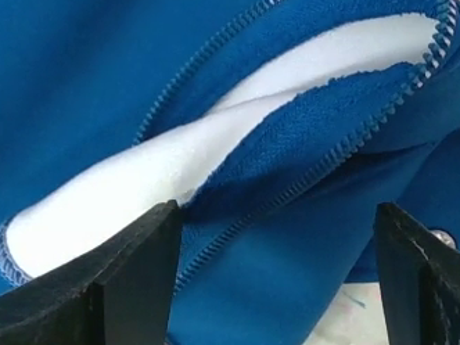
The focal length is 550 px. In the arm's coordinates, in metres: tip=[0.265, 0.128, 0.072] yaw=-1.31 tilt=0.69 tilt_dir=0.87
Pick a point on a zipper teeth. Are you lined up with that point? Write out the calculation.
Zipper teeth: at (448, 7)
Where the gripper would land if it went straight down: (281, 212)
Gap right in the picture ≈ 0.038 m
Gap up in the picture ≈ 0.055 m
Picture right, in the arm's axes = (cos(yaw), sin(yaw)) = (cos(-1.31), sin(-1.31)) = (0.258, -0.966)
Picture up, in the arm's axes = (-sin(yaw), cos(yaw)) = (0.966, 0.258)
Move = gap right × picture right + gap up × picture up = 0.038 × (0.258, -0.966) + 0.055 × (0.966, 0.258) = (0.063, -0.023) m
Goal = tip + move = (0.265, 0.128) + (0.063, -0.023) = (0.328, 0.105) m
Distance to move = √(0.063² + (-0.023)²) = 0.067 m
Lined up (within 0.02 m)? 0.067 ≥ 0.02, so no
